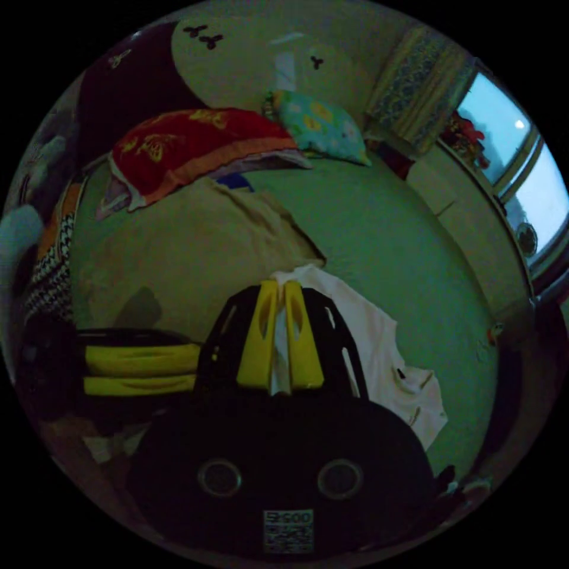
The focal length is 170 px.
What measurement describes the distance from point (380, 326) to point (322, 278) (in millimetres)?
201

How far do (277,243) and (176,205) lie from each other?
0.264 metres

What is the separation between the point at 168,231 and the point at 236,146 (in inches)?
19.39

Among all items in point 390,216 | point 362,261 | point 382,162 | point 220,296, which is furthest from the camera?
point 382,162

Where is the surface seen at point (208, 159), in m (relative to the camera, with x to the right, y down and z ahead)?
(-0.294, -0.498, 0.474)

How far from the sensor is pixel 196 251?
0.308m

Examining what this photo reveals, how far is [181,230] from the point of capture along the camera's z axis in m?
0.309

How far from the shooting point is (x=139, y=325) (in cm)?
23.4

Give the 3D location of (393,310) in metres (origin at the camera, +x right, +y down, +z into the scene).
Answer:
(0.326, 0.059, 0.442)

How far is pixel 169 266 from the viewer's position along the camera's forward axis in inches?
11.34

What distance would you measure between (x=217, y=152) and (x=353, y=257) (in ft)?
2.104

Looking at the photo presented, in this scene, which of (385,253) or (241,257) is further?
(385,253)

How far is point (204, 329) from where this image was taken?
277mm

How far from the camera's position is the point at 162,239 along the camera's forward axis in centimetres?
29.5

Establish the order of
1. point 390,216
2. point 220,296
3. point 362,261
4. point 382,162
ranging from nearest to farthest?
point 220,296 < point 362,261 < point 390,216 < point 382,162

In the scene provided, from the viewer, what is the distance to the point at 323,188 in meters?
0.639

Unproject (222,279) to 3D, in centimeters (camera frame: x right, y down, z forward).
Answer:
(-12.4, -2.2, 31.0)

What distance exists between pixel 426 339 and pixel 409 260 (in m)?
0.339

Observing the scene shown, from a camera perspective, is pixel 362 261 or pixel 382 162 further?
pixel 382 162

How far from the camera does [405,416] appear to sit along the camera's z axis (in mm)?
302

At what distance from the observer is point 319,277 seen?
0.367m

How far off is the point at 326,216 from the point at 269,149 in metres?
0.405

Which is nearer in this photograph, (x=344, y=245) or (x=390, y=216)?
(x=344, y=245)
